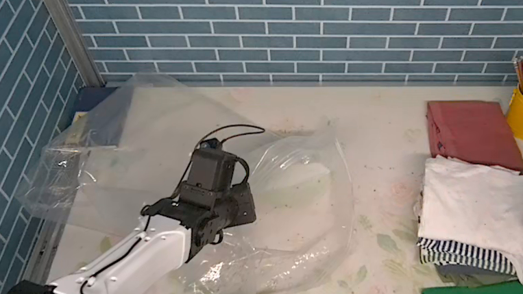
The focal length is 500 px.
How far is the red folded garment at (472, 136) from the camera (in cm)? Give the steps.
Real size ≈ 20.4 cm
Opposite edges: (428, 136), (515, 136)
Size in the image = 515 − 428 = 87 px
Depth = focal length × real size ÷ size in the image = 500 × 20.4 ÷ 87 = 117.2 cm
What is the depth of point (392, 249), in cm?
95.8
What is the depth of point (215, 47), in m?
1.185
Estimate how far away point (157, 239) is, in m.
0.582
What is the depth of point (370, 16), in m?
1.109
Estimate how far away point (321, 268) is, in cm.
92.4
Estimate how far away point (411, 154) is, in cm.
112.3
